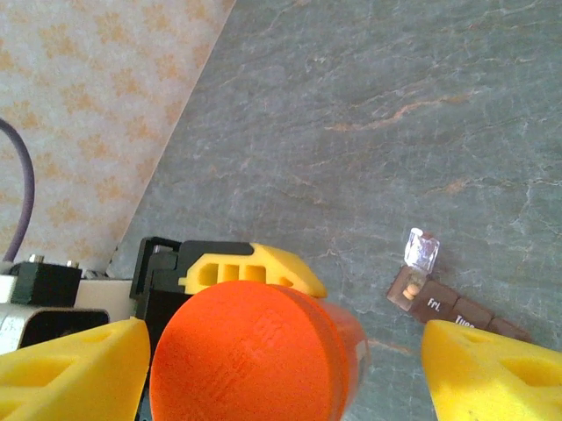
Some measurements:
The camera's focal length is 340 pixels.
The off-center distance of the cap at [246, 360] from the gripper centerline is 9 millimeters left.
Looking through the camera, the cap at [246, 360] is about 81 millimeters away.
